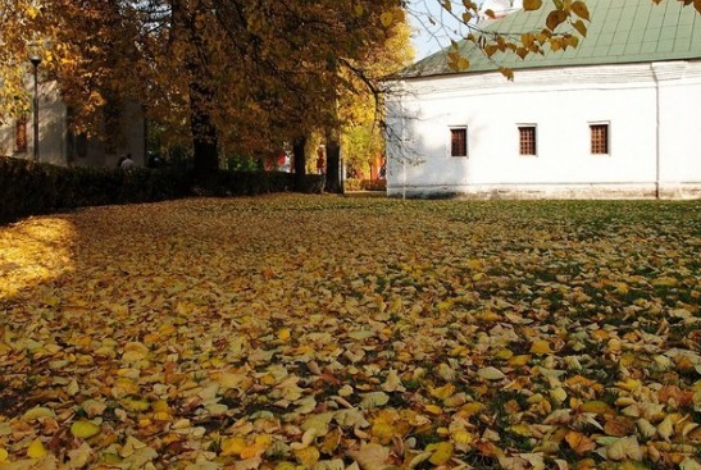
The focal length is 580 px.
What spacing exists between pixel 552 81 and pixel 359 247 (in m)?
19.5

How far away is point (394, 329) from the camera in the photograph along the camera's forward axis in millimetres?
4608

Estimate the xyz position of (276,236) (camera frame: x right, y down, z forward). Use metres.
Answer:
(-1.32, 0.02, 10.38)

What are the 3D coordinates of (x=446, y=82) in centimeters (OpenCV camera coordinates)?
(438, -698, 2644)

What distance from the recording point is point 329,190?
31610mm

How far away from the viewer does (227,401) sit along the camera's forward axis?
11.0 feet

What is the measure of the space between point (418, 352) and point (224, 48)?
857cm

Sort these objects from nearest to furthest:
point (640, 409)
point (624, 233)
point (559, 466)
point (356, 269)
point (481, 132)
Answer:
1. point (559, 466)
2. point (640, 409)
3. point (356, 269)
4. point (624, 233)
5. point (481, 132)

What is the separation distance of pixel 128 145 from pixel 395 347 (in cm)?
3344

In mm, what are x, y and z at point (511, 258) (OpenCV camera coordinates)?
(2029, 284, 7402)

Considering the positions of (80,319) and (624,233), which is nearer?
(80,319)

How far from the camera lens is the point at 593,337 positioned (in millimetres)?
4118

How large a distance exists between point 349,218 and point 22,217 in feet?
23.5

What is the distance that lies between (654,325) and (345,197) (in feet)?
71.5

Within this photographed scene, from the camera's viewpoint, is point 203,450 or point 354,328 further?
point 354,328

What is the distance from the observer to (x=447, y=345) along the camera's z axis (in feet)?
13.6

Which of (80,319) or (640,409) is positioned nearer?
(640,409)

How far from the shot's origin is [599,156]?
80.8 ft

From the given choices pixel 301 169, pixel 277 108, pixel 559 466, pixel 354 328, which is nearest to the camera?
pixel 559 466

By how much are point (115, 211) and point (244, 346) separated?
1190 cm

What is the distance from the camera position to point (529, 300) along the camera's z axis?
17.3 ft

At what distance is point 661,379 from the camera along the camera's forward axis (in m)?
3.28

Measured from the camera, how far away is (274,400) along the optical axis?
11.0 ft
